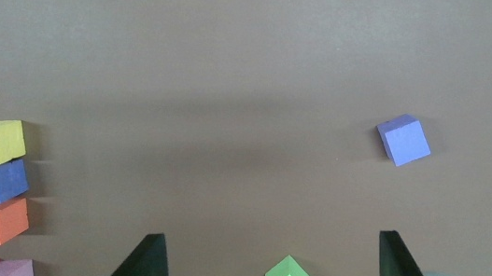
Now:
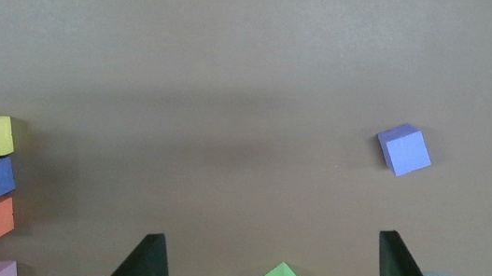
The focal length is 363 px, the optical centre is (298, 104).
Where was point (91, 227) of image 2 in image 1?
[101, 226]
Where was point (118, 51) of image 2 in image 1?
[120, 54]
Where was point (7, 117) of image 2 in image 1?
[19, 121]
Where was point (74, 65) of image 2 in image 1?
[79, 69]
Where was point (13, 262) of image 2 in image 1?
[29, 261]
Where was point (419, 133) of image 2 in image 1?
[418, 123]
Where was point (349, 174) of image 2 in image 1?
[350, 167]
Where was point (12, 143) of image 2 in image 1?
[24, 146]
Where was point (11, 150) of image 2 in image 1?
[23, 153]
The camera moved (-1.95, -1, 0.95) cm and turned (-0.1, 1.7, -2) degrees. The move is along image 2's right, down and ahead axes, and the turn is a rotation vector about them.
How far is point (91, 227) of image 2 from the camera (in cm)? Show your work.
In image 1: (101, 226)
Lens distortion: small
Without the rotation = (101, 226) rotated by (0.1, -1.7, 2) degrees = (83, 220)
Shift in x = 83 - 91 = -8 px, too small to triangulate
Estimated depth ~ 63.8 cm
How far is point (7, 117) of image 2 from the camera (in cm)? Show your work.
In image 1: (19, 121)
Lens distortion: small
Without the rotation = (19, 121) rotated by (0.1, -1.7, 2) degrees = (1, 111)
Shift in x = 1 - 7 = -6 px, too small to triangulate
Estimated depth ~ 60.2 cm
